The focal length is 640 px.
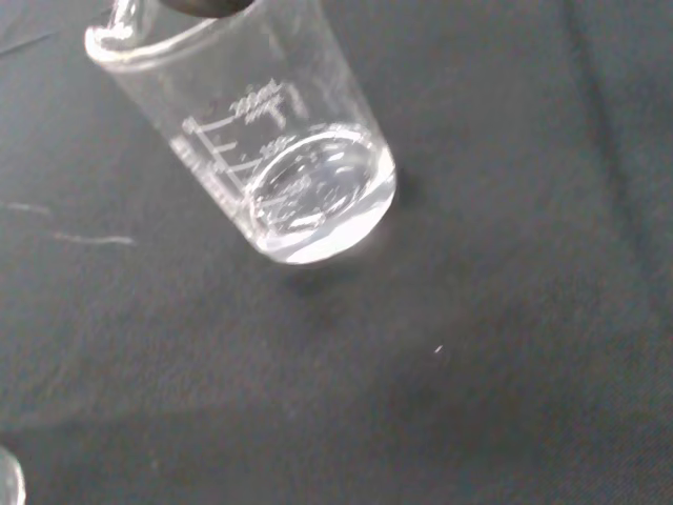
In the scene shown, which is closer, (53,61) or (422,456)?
(422,456)

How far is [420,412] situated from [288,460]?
41mm

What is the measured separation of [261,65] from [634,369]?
0.427 feet

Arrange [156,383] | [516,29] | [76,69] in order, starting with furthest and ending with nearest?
[76,69]
[516,29]
[156,383]

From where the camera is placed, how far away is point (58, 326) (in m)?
0.273

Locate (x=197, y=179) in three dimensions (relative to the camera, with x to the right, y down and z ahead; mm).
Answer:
(-67, -35, 303)

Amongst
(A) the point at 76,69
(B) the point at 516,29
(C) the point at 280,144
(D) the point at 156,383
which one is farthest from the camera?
(A) the point at 76,69

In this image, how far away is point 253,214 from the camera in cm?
22.5

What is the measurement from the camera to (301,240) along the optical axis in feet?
0.759

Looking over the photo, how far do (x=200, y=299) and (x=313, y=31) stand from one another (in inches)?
4.34

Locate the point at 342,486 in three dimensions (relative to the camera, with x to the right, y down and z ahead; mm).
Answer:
(1, 64, 178)

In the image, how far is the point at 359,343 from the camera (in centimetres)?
20.6

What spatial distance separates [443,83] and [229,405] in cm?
16.0

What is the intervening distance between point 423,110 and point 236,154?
0.097 meters

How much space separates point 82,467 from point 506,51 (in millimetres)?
229

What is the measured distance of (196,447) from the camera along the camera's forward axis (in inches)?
8.09

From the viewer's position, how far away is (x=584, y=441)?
161 mm

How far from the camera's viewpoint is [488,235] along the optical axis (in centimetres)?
21.4

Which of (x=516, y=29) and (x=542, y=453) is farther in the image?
(x=516, y=29)

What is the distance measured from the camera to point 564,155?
223 mm

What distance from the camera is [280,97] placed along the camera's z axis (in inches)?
7.60

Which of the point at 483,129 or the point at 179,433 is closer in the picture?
the point at 179,433

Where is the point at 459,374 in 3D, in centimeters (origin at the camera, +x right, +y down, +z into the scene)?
(3.4, 3.5, 18.6)
